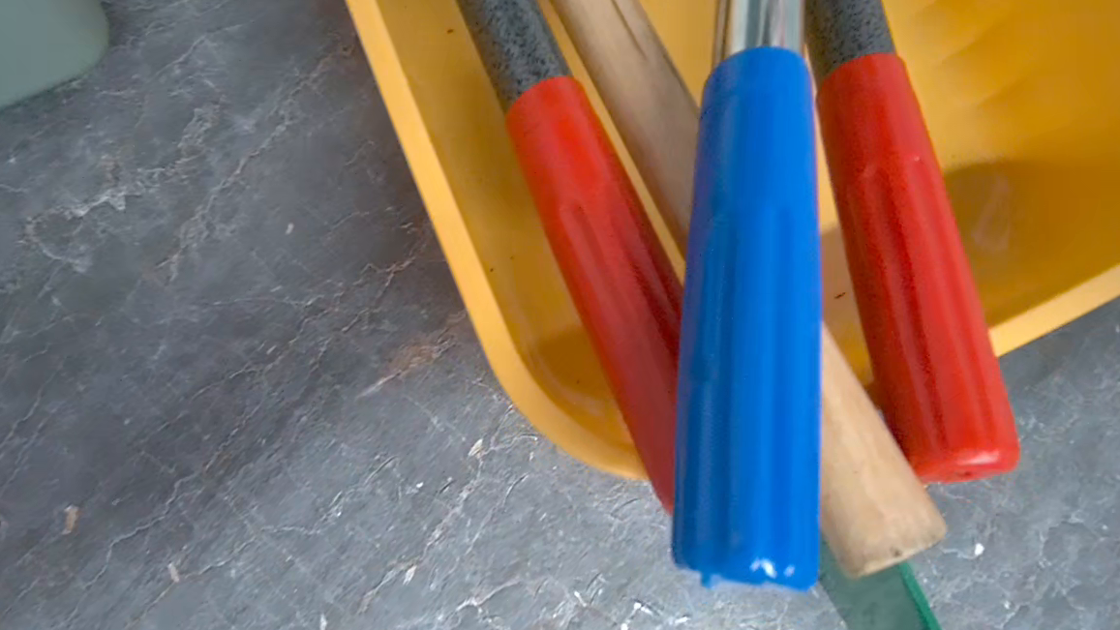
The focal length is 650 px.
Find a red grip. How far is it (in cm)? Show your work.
Position in the image: (917, 294)
Opposite edges: (844, 64), (967, 479)
Span in the image = √((967 − 844)² + (479 − 64)²) = 433 px
True span ≈ 11.3 cm
Distance from the camera = focal length × true span ÷ span in the image = 650 × 11.3 ÷ 433 = 17.0 cm
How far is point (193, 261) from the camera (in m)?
0.240
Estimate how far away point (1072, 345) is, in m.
0.266
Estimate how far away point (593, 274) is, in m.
0.162
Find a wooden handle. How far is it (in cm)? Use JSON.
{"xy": [884, 525], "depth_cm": 14.6}
